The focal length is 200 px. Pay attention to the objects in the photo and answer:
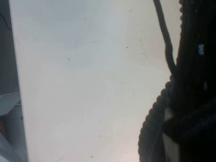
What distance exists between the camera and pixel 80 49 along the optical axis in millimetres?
290

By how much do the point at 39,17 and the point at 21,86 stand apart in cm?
9.7

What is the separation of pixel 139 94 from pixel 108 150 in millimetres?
99

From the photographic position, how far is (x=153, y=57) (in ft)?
1.03

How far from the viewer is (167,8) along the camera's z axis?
0.31 m

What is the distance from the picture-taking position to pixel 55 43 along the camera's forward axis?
283mm

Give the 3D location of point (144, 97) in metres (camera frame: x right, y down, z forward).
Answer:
(0.061, 0.021, 0.317)

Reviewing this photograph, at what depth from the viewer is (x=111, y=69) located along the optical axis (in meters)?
0.30

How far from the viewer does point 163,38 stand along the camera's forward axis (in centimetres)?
31.5

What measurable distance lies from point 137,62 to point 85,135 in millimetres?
135

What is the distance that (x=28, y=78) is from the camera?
280mm

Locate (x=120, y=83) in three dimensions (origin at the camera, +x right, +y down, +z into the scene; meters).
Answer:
(0.024, 0.001, 0.308)

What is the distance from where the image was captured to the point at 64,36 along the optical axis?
284 mm

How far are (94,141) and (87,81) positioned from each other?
3.63 inches
